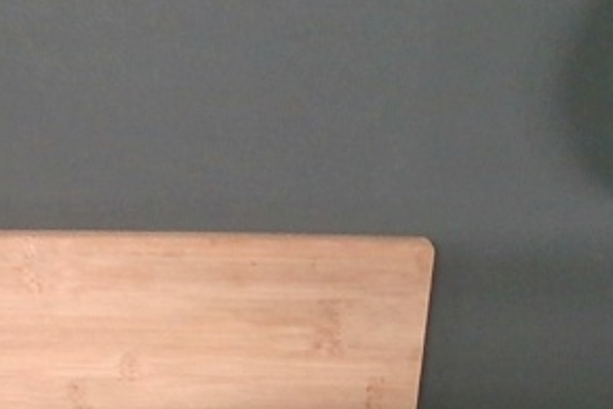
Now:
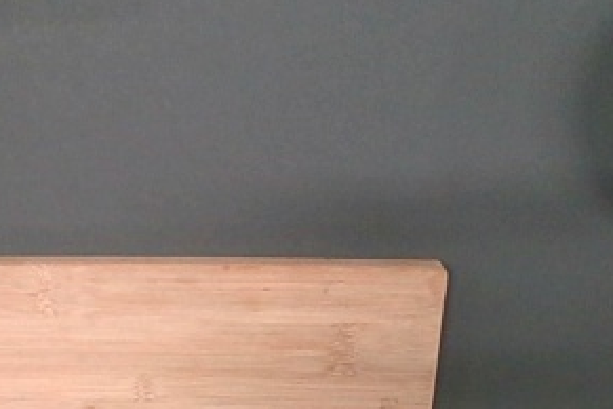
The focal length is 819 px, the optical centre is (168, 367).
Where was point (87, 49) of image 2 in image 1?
[76, 19]
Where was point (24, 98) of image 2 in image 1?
[12, 68]
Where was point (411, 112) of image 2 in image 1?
[398, 87]
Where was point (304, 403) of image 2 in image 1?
[290, 383]
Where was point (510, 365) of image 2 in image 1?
[497, 345]
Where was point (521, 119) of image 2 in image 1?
[506, 94]
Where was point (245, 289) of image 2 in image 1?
[232, 264]
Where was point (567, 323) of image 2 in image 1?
[553, 302]
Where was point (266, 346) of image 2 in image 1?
[252, 323]
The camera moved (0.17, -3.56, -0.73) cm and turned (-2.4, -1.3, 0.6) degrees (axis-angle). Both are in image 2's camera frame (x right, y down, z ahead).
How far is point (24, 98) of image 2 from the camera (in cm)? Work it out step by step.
Same point in image 1: (12, 68)
Lens distortion: small
Without the rotation = (12, 68) rotated by (2.4, 1.3, -0.6) degrees = (25, 31)
Disparity in y = 31 - 98 = -67 px
Pixels from centre = 31 - 367 = -336 px
Depth = (focal length * move down - pixels from centre * move ahead) / disparity = (819 * (-3.56) - (-336) * (-0.73)) / (-67) = (-2915.64 - 245.28) / (-67) = -3160.92 / (-67) = 47.2 cm
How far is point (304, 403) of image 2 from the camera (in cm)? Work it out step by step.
Same point in image 1: (290, 383)
Lens distortion: small
Without the rotation = (290, 383) rotated by (2.4, 1.3, -0.6) degrees = (309, 347)
Disparity in y = 347 - 403 = -56 px
Pixels from centre = 347 - 367 = -20 px
Depth = (focal length * move down - pixels from centre * move ahead) / disparity = (819 * (-3.56) - (-20) * (-0.73)) / (-56) = (-2915.64 - 14.6) / (-56) = -2930.24 / (-56) = 52.3 cm
